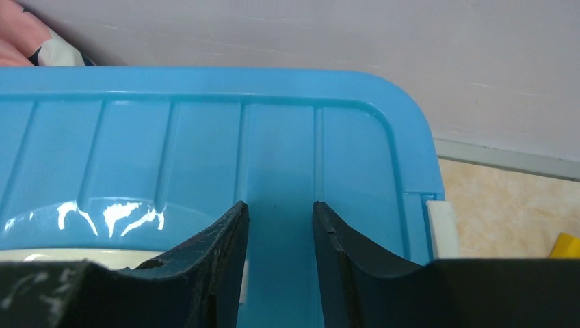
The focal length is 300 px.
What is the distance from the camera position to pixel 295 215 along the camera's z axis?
14.8 cm

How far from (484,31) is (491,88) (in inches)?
2.92

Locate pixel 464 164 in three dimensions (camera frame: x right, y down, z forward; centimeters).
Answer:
(20.3, -0.2, 34.3)

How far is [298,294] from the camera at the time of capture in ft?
0.449

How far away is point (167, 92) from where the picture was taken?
0.568ft

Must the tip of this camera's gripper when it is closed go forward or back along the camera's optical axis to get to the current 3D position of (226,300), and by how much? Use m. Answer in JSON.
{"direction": "back", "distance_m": 0.062}

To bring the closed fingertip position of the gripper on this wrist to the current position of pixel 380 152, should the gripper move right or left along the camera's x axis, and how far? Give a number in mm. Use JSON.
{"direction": "right", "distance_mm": 52}

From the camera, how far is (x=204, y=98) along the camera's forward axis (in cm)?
17.2

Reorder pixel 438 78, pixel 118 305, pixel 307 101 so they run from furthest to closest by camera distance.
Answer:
pixel 438 78 > pixel 307 101 > pixel 118 305

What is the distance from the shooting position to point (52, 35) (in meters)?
0.316

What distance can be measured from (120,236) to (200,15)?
0.211 meters

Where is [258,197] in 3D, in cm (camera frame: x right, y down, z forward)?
(-1.7, 1.6, 15.3)

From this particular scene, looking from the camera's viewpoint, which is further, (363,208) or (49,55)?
(49,55)

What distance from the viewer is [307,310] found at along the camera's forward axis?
13.4cm

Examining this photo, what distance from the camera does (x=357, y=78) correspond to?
171 mm

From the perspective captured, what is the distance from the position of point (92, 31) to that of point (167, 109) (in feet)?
0.774

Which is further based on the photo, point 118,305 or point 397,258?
point 397,258

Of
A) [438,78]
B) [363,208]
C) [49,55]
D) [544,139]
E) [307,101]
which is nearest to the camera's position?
[363,208]

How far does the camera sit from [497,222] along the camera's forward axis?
321 millimetres

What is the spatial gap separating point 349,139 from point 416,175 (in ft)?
0.127

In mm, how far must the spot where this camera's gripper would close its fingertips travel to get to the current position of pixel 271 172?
20

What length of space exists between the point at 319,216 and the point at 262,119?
0.072 meters

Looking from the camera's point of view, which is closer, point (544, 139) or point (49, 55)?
point (49, 55)

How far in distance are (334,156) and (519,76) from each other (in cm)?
21.8

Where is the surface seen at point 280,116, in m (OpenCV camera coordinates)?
(-0.006, -0.028, 0.169)

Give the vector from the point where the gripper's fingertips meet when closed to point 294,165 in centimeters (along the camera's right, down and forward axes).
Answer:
(0.6, -2.1, 0.9)

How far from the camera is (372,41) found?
257 mm
